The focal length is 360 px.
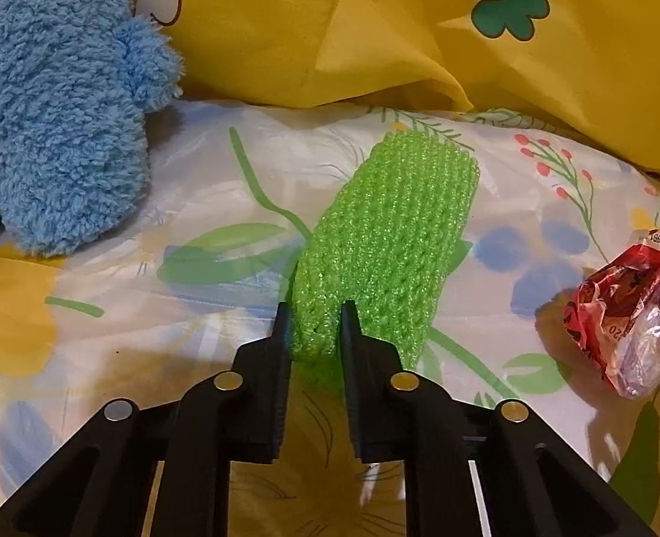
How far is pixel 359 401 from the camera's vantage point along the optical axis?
0.08 meters

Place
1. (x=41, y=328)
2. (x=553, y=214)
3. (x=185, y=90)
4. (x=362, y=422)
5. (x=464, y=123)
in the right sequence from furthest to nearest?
(x=464, y=123), (x=553, y=214), (x=185, y=90), (x=41, y=328), (x=362, y=422)

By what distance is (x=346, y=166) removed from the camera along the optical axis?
0.19 meters

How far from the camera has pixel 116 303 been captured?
0.406ft

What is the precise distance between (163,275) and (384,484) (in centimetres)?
11.6

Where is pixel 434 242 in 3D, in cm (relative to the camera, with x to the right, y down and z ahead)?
(4.2, -1.0, 14.0)

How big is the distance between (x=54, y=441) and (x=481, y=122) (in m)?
0.32

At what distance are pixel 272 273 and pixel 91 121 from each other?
0.323 ft

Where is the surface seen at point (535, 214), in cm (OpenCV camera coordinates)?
(13.4, -3.1, 20.5)

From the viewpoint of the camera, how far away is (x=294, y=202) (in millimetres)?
168

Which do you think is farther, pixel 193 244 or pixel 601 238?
pixel 601 238

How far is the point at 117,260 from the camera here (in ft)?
0.44

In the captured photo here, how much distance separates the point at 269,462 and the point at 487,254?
153 mm

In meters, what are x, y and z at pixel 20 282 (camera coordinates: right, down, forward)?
(-0.134, 0.011, 0.114)

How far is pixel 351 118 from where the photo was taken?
0.21 meters

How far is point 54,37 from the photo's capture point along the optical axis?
0.09 m

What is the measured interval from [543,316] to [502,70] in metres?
0.20

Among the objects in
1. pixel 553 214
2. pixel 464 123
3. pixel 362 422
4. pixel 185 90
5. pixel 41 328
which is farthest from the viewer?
pixel 464 123

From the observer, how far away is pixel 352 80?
174 mm

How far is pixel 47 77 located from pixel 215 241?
0.336ft

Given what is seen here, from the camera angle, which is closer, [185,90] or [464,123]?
[185,90]

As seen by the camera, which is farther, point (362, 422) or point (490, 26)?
point (490, 26)

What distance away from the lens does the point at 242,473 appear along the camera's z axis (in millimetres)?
105
